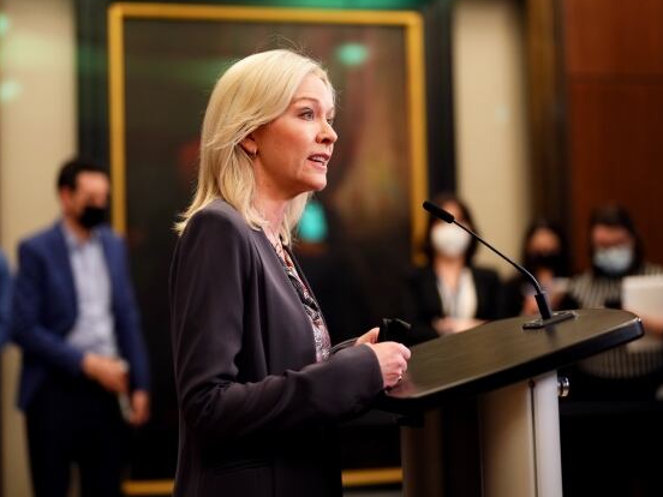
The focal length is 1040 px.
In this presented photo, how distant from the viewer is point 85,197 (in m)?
3.95

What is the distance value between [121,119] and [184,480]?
404cm

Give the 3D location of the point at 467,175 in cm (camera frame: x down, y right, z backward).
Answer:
(-41, 76, -582)

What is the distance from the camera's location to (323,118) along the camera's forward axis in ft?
5.37

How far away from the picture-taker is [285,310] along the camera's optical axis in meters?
1.52

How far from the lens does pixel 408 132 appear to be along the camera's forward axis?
5.68 m

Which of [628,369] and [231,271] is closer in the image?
[231,271]

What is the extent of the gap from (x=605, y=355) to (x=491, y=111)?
6.70 feet

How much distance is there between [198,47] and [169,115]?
0.40 m

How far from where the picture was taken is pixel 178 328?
149 centimetres

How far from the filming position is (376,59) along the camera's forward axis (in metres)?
5.68

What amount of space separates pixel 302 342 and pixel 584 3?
4.48 m

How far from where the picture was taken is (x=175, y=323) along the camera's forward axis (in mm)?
1509

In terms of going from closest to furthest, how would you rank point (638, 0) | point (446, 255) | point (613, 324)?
point (613, 324)
point (446, 255)
point (638, 0)

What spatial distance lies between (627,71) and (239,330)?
459 cm

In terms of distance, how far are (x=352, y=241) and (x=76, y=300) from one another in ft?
6.70

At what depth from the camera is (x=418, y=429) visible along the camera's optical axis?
171cm

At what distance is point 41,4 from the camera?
544 centimetres

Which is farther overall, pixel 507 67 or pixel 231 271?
pixel 507 67

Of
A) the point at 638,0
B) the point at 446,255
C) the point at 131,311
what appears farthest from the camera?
the point at 638,0

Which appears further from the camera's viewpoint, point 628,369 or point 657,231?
point 657,231

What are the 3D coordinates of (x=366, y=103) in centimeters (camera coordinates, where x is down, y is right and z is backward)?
(-79, 19, -565)

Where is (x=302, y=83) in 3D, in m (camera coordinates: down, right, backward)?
(-0.26, -0.05, -1.61)
